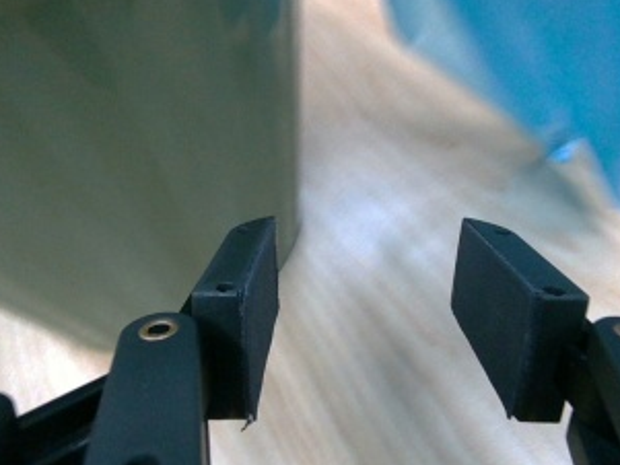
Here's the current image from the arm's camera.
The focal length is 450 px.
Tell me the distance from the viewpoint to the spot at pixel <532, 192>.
Roughly 25.3 cm.
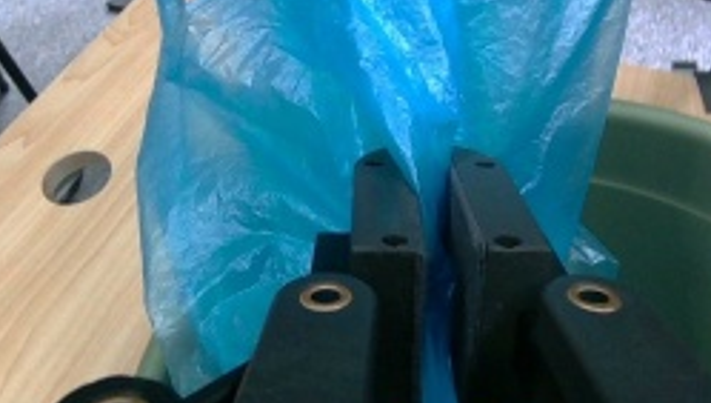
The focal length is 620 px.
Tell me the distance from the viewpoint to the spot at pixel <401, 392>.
Roughly 8.2 cm.
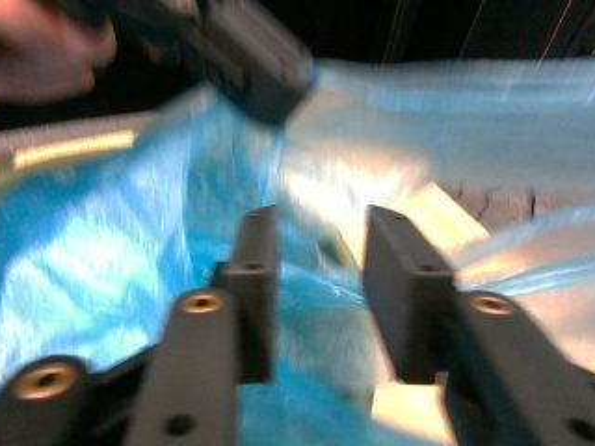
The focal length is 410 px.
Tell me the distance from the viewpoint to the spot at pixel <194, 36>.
Roughly 12.0 cm.
